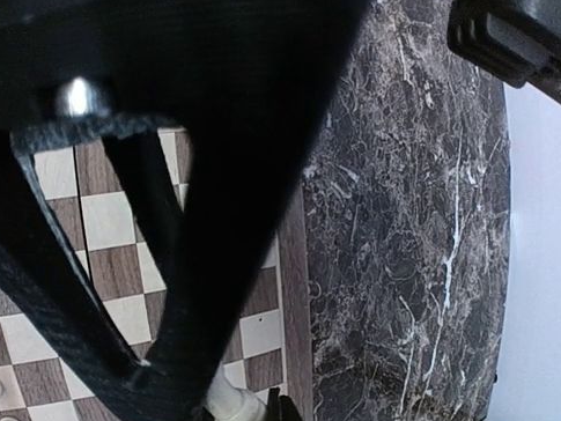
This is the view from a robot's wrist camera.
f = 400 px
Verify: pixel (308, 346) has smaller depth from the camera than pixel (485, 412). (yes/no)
Yes
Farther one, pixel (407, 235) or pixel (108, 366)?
Pixel (407, 235)
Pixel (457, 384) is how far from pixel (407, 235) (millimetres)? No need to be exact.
About 241mm
